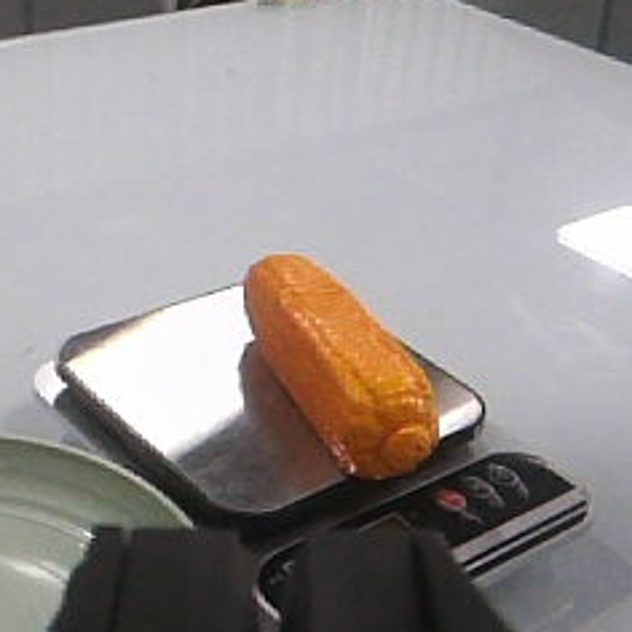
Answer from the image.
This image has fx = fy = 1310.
In this image, is the corn at (354, 378) narrower than 2 centimeters? Answer yes or no.
no

Need depth of the corn at (354, 378) from the camera.
47.3 centimeters

